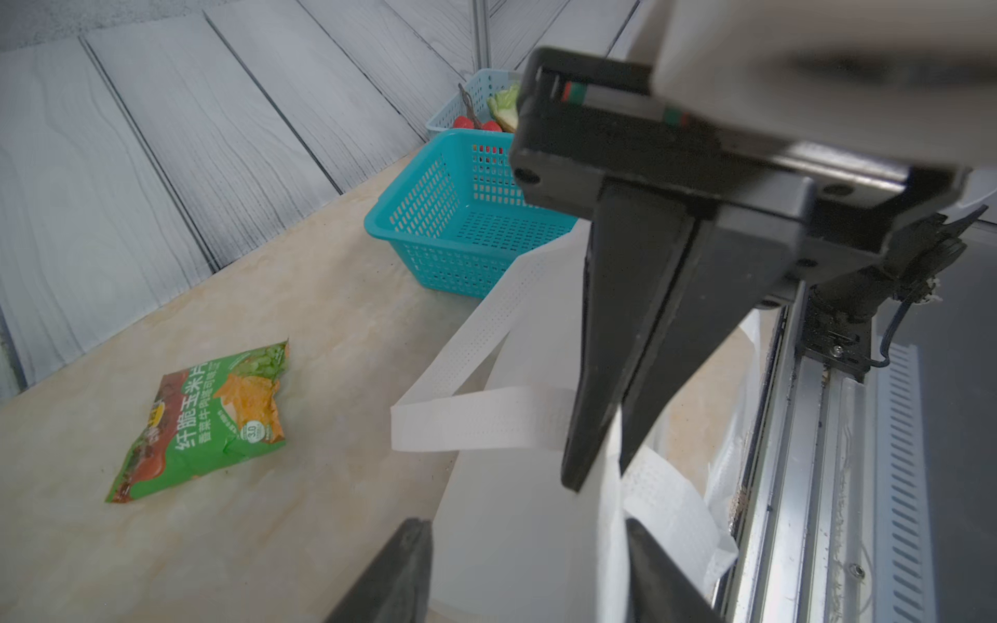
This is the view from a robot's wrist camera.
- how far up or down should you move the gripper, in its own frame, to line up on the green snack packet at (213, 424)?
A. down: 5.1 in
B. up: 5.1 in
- A. down: 5.1 in
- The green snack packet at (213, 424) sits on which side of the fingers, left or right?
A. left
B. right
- A. left
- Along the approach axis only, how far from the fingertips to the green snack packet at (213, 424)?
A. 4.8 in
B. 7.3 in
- B. 7.3 in
